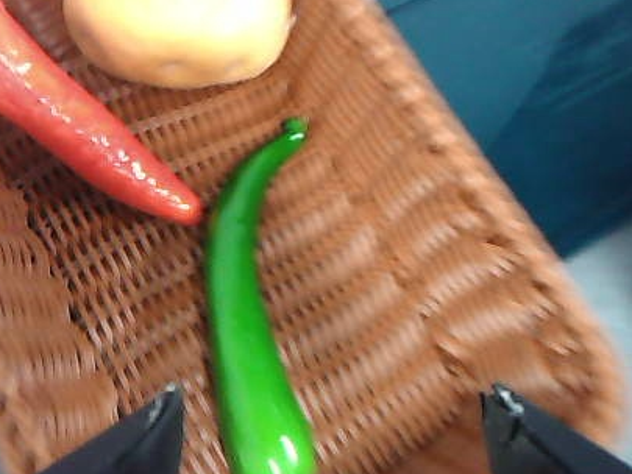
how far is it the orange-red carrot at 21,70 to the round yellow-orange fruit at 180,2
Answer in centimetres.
6.4 centimetres

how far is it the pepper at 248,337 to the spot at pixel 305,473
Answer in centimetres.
5.3 centimetres

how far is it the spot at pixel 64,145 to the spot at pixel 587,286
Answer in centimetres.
23.3 centimetres

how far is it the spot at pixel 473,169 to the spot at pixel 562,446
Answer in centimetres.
18.1 centimetres

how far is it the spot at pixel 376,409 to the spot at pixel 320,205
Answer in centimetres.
9.2 centimetres

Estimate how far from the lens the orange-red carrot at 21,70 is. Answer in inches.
10.5 inches

